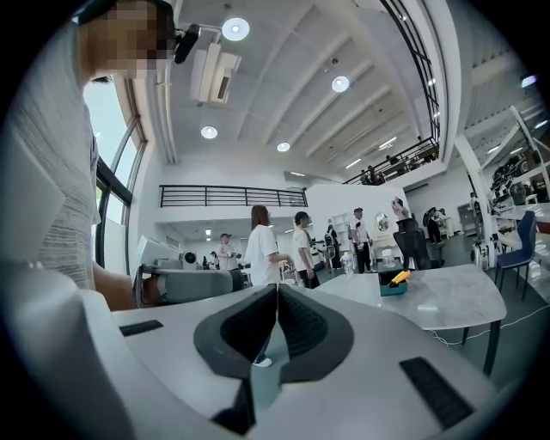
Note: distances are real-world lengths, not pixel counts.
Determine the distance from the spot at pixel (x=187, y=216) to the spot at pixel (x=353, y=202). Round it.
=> around 5.7m
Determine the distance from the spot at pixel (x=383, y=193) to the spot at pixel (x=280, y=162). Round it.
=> around 4.7m
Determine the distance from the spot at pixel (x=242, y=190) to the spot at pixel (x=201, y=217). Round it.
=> around 1.9m
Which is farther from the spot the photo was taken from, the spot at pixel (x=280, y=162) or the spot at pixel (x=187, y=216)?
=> the spot at pixel (x=280, y=162)
